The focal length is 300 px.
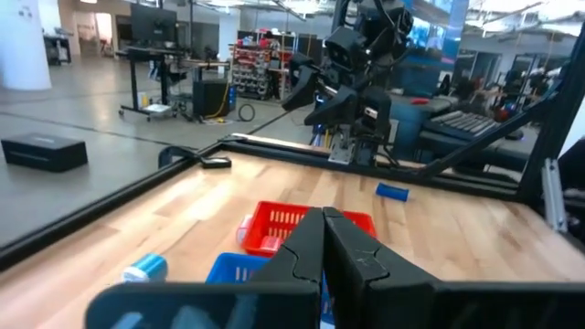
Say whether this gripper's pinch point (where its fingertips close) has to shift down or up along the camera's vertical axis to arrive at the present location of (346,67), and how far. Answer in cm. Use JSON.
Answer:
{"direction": "up", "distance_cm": 16.5}

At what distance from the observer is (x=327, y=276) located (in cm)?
9.1

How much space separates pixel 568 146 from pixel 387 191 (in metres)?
0.40

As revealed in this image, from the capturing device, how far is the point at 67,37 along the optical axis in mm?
4711

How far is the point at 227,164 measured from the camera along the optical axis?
25.68 inches

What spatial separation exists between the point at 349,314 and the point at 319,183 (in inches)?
22.18

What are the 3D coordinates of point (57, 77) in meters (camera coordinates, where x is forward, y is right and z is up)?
(4.950, -4.025, 1.523)

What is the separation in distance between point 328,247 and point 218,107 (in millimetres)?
4508

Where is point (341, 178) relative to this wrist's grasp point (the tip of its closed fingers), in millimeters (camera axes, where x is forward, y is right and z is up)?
(559, 94, -7)

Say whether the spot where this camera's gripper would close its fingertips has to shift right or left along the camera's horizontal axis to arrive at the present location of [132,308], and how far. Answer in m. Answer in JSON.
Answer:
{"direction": "left", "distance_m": 0.029}

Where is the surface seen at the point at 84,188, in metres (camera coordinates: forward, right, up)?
(2.147, -1.542, -0.157)

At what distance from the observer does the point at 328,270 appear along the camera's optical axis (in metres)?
0.09

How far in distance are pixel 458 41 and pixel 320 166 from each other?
1.06m

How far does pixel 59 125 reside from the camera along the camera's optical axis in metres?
3.35

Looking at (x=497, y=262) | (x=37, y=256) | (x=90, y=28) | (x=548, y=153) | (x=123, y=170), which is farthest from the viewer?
(x=90, y=28)

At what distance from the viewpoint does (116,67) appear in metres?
5.31

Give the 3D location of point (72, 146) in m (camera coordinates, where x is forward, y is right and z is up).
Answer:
(2.432, -1.847, 0.171)

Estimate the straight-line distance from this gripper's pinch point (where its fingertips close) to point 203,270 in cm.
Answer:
28.5

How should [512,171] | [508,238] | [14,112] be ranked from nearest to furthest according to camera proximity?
1. [508,238]
2. [512,171]
3. [14,112]

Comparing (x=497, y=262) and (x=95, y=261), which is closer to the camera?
(x=95, y=261)

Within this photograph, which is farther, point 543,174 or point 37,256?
point 543,174

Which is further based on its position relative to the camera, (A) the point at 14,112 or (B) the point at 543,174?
(A) the point at 14,112

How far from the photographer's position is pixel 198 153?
0.68 metres

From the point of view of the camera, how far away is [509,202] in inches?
25.08

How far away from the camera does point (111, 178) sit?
234.5 cm

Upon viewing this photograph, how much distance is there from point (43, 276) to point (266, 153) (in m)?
0.50

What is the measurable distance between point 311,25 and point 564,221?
4743 millimetres
